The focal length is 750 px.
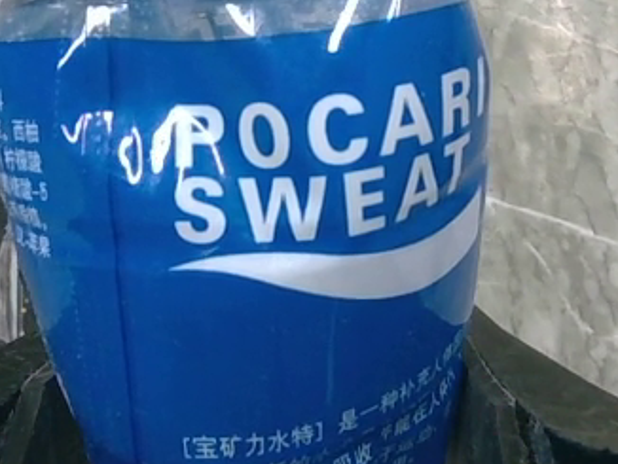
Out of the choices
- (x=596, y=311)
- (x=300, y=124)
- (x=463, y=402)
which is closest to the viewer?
(x=300, y=124)

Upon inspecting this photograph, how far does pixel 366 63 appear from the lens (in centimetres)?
6.2

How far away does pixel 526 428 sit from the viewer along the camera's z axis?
0.236ft

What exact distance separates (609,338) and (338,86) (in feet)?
0.924

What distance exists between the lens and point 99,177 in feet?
0.219

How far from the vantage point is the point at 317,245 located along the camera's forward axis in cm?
6.5

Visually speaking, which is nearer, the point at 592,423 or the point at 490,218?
the point at 592,423

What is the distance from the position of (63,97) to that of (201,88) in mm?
14

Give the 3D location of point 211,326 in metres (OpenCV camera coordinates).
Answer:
(-0.009, 0.008, 0.067)

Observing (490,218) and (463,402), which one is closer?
(463,402)

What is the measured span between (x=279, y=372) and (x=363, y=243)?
0.047 ft

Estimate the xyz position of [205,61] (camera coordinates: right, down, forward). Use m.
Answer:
(-0.009, -0.015, 0.063)

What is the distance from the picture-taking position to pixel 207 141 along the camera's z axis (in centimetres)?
6.3

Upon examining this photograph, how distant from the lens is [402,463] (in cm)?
8.6

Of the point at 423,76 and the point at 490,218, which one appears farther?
the point at 490,218

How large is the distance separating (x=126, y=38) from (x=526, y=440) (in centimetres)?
5.1

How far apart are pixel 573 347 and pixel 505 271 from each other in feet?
0.136

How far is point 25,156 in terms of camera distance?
70 millimetres

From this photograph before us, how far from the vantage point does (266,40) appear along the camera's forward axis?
2.44 inches

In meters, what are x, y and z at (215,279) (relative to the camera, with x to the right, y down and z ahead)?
(-0.008, 0.004, 0.065)

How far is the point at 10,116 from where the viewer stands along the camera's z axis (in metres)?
0.070

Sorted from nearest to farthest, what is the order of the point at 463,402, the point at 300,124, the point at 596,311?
the point at 300,124 < the point at 463,402 < the point at 596,311
